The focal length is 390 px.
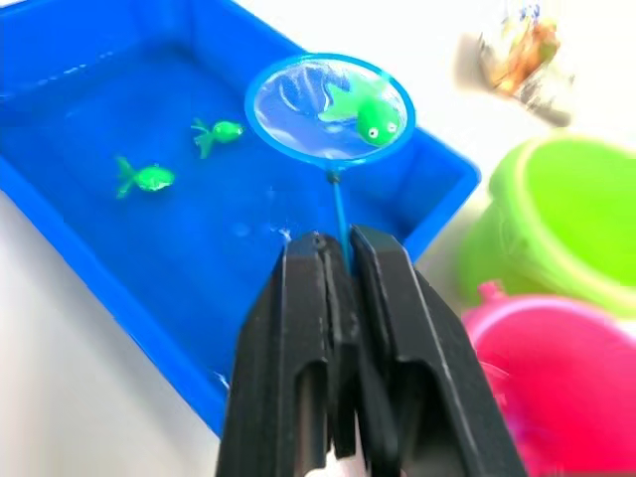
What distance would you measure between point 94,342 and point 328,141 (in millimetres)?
179

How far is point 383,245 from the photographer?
0.248ft

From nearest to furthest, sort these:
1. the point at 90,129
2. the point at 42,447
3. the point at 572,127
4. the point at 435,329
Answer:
the point at 435,329 → the point at 42,447 → the point at 90,129 → the point at 572,127

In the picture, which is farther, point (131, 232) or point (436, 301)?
point (131, 232)

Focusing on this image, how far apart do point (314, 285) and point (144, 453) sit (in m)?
0.194

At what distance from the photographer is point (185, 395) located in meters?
0.148

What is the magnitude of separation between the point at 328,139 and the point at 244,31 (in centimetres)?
17.1

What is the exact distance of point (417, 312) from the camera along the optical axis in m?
0.062

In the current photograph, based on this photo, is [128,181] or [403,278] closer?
[403,278]

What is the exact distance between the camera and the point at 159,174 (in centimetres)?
26.4

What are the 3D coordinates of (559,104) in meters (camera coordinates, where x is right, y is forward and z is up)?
(0.252, 0.400, 0.136)

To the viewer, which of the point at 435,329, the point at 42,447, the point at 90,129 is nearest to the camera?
the point at 435,329

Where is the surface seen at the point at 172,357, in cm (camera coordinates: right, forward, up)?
(-5.7, 15.3, -4.8)

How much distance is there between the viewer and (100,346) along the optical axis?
0.226m

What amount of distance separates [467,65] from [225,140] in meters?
0.313

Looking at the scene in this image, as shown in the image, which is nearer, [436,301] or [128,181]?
[436,301]

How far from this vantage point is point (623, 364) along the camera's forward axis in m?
0.171

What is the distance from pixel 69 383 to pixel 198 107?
0.214 meters

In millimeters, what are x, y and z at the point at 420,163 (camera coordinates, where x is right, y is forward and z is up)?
(67, 252, 46)

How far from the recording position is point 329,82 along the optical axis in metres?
0.184

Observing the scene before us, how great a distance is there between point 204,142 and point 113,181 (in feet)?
0.226

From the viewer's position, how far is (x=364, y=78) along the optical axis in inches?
7.28

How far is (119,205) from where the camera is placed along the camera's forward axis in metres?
0.255
